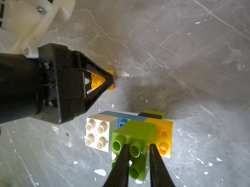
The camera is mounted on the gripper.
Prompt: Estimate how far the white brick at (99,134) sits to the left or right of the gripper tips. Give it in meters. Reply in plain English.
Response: My estimate is 0.042m left.

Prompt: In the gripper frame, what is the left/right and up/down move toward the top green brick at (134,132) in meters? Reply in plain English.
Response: I'd say 0.003m left and 0.015m up.

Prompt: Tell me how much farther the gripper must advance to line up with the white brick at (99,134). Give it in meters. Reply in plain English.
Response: Roughly 0.025m.

